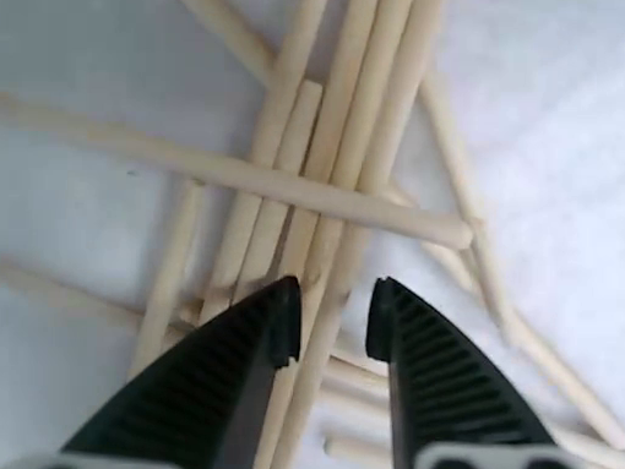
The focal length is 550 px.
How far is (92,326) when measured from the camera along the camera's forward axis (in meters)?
0.144

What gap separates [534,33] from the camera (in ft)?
0.355

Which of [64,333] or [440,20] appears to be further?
[64,333]

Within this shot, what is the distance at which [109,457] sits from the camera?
0.082 metres

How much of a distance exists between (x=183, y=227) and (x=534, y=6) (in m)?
0.089

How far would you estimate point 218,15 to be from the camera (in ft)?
0.386

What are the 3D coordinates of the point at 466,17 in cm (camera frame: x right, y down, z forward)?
(3.1, -4.3, 10.9)

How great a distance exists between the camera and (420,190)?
121mm

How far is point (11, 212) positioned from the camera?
13.6 cm

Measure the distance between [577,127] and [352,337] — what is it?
0.228ft

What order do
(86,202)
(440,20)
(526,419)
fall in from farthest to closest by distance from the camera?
1. (86,202)
2. (440,20)
3. (526,419)

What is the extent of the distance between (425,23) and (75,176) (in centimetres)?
8.6

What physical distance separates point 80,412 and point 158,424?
0.249 feet

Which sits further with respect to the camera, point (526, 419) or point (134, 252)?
point (134, 252)

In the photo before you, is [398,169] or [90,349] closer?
[398,169]

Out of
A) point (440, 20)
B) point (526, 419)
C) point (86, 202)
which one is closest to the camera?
point (526, 419)

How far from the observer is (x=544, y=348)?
0.427ft

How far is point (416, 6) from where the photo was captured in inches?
4.32

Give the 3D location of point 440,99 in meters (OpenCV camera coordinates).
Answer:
(0.027, -0.028, 0.115)

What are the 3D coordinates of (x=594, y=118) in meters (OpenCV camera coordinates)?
(0.058, -0.024, 0.112)

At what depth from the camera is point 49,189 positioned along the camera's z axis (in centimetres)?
13.4

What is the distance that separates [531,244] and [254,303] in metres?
0.063

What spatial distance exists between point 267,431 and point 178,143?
2.98 inches
